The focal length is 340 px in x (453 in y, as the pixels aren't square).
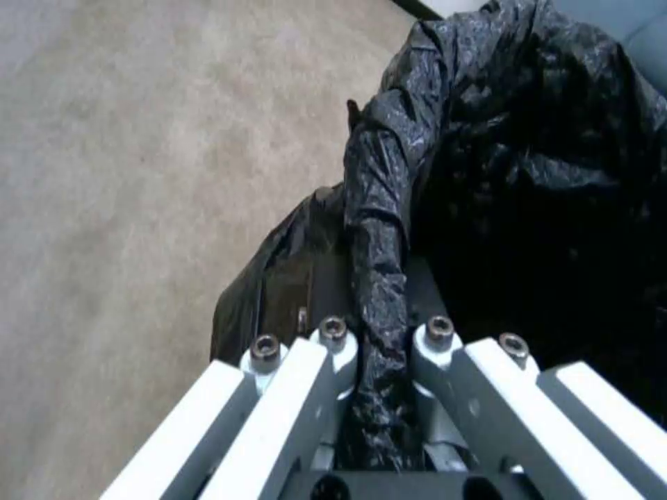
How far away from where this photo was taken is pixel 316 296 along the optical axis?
0.335 feet

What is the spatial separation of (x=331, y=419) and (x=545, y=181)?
0.167 m

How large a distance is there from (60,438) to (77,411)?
22mm

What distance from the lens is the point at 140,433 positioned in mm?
362

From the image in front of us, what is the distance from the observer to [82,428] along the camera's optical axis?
341 mm

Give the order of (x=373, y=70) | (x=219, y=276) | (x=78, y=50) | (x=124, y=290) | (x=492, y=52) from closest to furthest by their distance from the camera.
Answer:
(x=492, y=52)
(x=124, y=290)
(x=219, y=276)
(x=78, y=50)
(x=373, y=70)

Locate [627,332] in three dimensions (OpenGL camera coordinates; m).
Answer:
(0.178, -0.039, -0.206)

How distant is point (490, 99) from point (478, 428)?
0.426 ft

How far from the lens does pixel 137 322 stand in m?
0.410

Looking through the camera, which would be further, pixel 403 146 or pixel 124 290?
pixel 124 290

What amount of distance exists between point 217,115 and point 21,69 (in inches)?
10.85

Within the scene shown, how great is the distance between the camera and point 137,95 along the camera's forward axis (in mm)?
565

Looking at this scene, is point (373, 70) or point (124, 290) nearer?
point (124, 290)

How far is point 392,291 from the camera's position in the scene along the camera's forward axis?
9.6 centimetres

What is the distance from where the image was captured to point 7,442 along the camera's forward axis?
313 millimetres

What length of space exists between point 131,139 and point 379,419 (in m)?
0.566

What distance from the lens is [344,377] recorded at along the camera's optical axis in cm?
8.6

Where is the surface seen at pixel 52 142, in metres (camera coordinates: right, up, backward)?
(-0.387, 0.108, -0.460)

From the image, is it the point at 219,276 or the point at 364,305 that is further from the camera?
the point at 219,276

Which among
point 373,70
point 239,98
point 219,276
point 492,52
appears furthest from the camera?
point 373,70

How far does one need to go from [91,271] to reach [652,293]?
52.7 cm

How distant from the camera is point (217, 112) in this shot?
63.5cm

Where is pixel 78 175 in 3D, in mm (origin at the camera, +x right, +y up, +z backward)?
(-349, 74, -456)
